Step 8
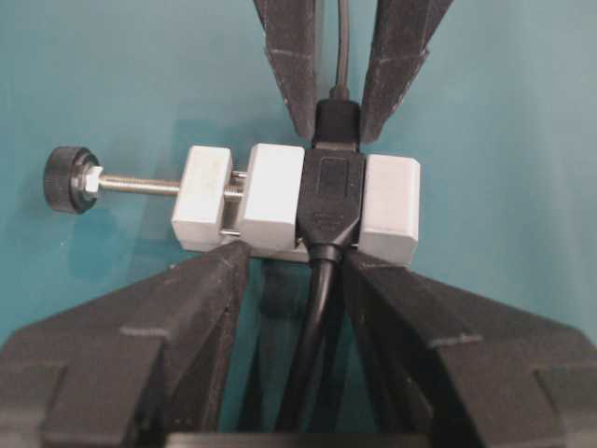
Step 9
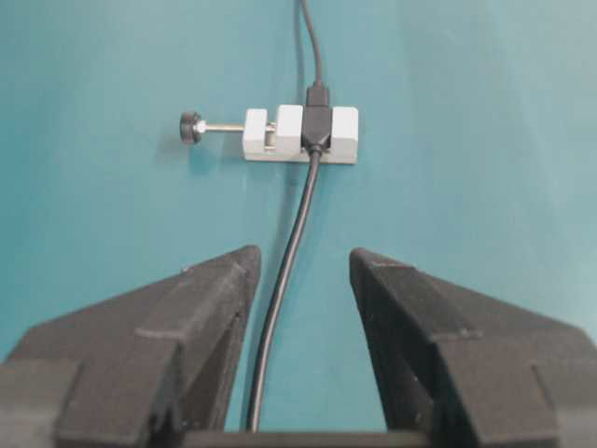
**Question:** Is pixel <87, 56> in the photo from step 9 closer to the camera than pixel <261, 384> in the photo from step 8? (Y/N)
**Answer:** N

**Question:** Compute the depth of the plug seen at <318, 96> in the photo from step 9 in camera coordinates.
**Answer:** about 33 centimeters

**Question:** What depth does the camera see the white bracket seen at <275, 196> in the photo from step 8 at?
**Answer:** about 15 centimeters

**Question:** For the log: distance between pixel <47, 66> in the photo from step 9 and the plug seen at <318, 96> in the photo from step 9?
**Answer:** about 19 centimeters

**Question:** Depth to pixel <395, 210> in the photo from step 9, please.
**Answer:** about 31 centimeters

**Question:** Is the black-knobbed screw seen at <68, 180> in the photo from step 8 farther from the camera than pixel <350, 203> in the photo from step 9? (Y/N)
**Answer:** N

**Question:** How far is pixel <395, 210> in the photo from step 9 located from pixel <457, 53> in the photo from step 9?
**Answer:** about 14 centimeters

